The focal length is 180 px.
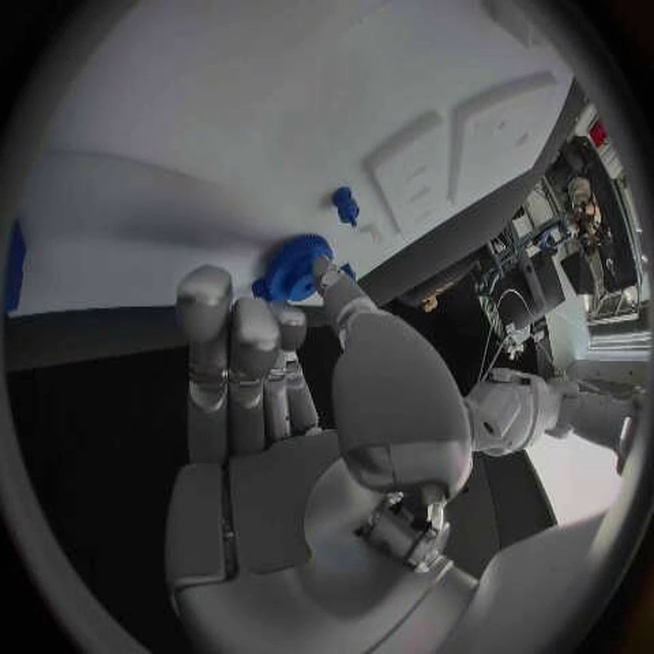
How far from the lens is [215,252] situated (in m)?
0.10

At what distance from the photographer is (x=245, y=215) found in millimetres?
92

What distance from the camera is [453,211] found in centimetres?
17.3

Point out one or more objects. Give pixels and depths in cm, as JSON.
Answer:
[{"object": "gear", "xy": [292, 266], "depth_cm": 13.7}]

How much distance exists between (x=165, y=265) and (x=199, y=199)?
48 millimetres

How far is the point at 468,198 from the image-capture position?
0.15 metres

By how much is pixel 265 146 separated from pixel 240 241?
57 mm

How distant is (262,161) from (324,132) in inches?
1.20

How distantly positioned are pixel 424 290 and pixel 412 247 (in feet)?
3.77

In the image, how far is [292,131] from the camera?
0.06 m

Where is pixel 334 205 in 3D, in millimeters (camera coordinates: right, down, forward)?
(9, -65, 113)

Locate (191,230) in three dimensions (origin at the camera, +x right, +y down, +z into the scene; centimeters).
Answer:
(-7.1, -4.2, 8.1)

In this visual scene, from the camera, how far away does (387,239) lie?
0.19 m

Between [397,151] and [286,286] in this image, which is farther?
[286,286]

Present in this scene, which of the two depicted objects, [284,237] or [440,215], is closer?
[284,237]

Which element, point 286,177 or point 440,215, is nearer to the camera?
point 286,177

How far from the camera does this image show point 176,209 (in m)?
0.07

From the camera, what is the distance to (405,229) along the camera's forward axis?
167 millimetres
